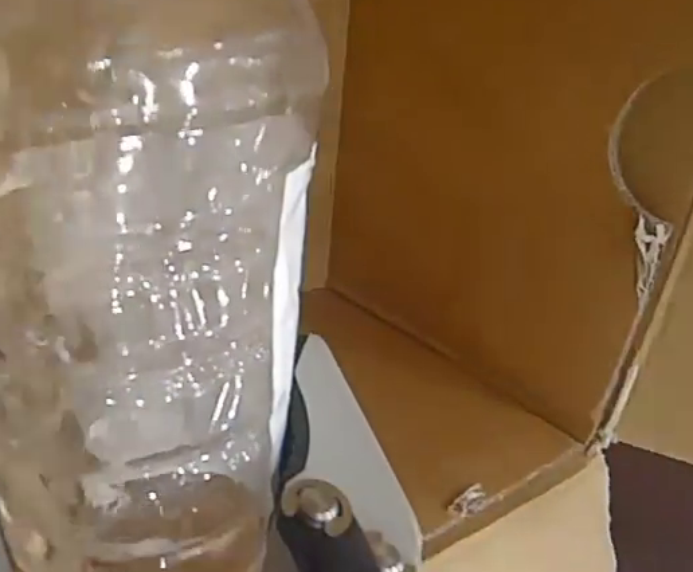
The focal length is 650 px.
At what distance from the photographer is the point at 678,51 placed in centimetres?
22.0

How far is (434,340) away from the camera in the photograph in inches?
12.55

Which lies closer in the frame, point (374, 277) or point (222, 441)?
point (222, 441)

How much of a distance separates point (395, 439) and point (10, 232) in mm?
208

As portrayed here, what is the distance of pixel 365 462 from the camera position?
4.20 inches

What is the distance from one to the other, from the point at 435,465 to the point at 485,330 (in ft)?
0.225

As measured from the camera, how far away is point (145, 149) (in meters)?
0.077

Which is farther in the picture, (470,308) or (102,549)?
(470,308)

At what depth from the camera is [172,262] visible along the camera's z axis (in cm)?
8.4

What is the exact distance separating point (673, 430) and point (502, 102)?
0.134 metres

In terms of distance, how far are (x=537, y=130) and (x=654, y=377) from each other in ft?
0.317

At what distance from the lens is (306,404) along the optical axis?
114mm

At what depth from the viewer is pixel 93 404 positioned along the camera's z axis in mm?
86

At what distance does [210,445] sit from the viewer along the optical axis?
0.317 ft

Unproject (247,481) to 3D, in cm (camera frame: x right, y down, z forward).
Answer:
(-1.5, 3.2, 10.3)

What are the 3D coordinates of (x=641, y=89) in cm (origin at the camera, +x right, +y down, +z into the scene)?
(8.6, -5.8, 23.0)

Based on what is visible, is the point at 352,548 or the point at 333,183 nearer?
the point at 352,548
